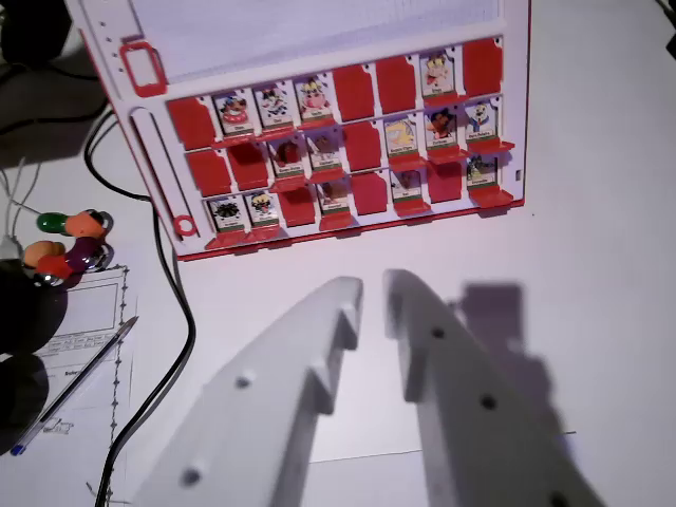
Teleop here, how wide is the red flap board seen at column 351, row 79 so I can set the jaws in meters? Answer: 0.028
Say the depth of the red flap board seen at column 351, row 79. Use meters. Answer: 0.272
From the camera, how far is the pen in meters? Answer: 0.316
